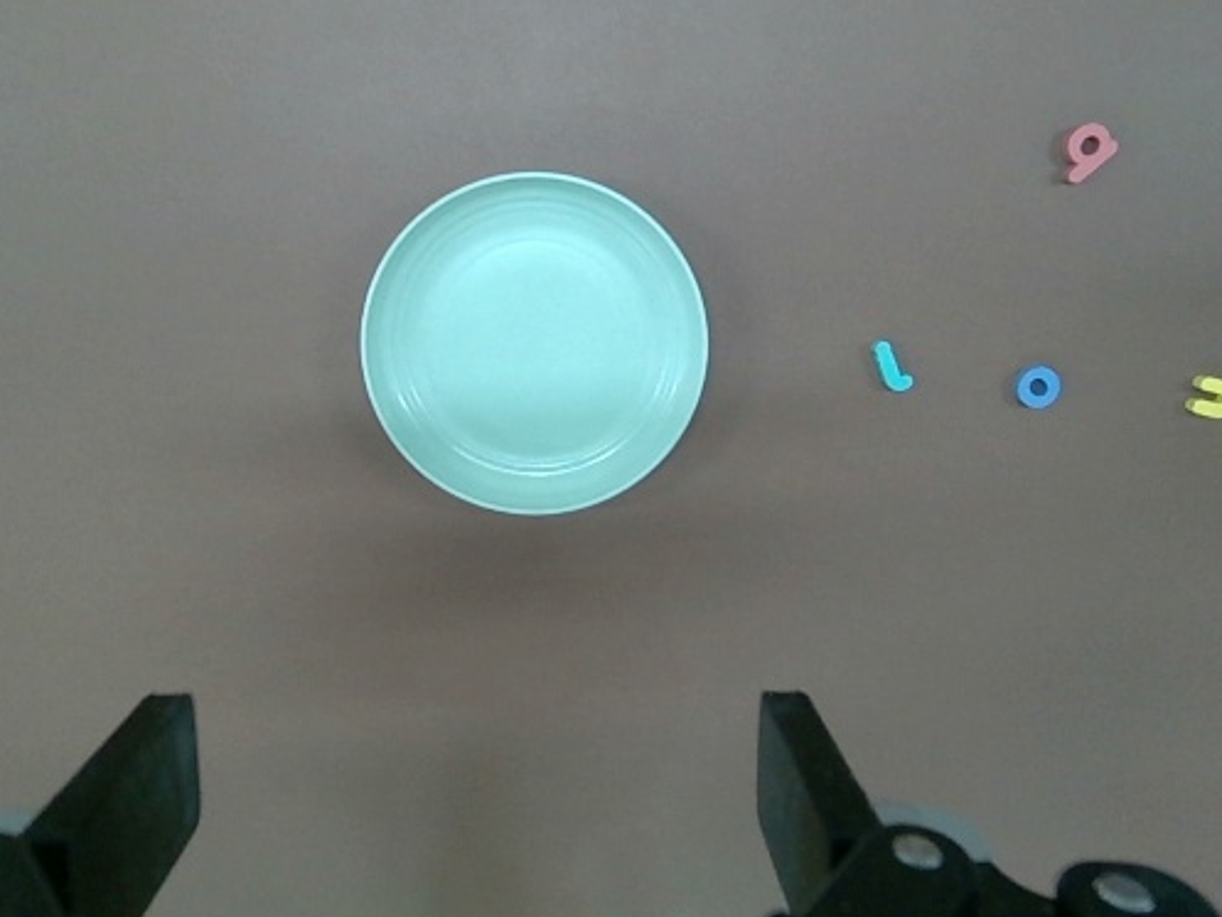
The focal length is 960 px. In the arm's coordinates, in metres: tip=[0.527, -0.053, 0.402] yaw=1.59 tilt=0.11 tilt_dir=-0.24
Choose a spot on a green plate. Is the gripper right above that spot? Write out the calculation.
Green plate: at (537, 323)
Where the gripper would land: (542, 324)
Gap right in the picture ≈ -0.003 m
Gap up in the picture ≈ 0.001 m
Picture right, in the arm's axes = (cos(yaw), sin(yaw)) = (cos(1.59), sin(1.59)) = (-0.019, 1.000)
Picture up, in the arm's axes = (-sin(yaw), cos(yaw)) = (-1.000, -0.019)
Move = gap right · picture right + gap up · picture up = -0.003 · (-0.019, 1.000) + 0.001 · (-1.000, -0.019) = (-0.001, -0.003) m
New position = tip + move = (0.527, -0.053) + (-0.001, -0.003) = (0.526, -0.056) m
Length of the move = √((-0.001)² + (-0.003)²) = 0.003 m
Lined up (within 0.02 m)? 0.003 < 0.02, so yes
